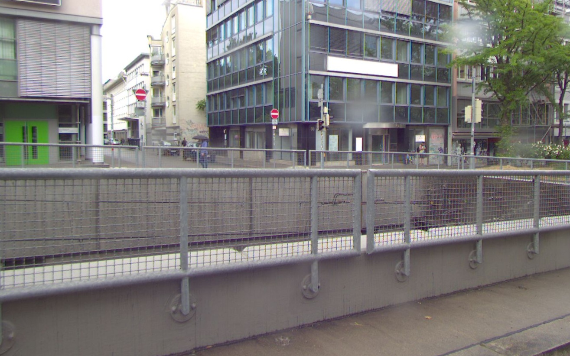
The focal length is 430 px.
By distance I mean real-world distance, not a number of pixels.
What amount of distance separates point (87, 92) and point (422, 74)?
2427cm

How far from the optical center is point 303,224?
1295 cm

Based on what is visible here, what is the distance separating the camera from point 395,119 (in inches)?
1247

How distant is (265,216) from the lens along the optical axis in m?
12.2

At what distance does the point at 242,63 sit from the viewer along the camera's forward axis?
33.9m

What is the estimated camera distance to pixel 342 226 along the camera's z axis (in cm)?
1383

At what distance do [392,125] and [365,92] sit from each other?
16.8ft

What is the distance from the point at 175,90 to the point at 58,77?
3350 centimetres

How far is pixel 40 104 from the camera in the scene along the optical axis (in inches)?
820

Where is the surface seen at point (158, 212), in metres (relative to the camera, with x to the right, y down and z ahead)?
(-3.14, 0.83, 10.63)

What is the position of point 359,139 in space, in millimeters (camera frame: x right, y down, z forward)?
(5315, -2647, 30281)

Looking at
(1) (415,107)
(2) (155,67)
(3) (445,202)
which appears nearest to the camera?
(3) (445,202)

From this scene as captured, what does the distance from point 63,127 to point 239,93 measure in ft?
54.4

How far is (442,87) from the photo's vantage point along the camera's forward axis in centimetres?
3493

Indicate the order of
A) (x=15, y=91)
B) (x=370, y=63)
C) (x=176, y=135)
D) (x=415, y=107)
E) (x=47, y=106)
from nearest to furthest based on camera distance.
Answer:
(x=15, y=91) → (x=47, y=106) → (x=370, y=63) → (x=415, y=107) → (x=176, y=135)

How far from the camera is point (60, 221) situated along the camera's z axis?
31.3 feet

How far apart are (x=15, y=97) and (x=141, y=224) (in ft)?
45.1

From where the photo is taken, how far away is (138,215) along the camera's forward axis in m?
10.4

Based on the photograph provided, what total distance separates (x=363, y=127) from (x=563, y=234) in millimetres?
26460

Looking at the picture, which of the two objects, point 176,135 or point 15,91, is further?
point 176,135

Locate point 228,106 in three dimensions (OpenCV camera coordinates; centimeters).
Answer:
(-502, -604, 3737)

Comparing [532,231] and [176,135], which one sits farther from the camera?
[176,135]

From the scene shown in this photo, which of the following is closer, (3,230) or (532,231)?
(532,231)
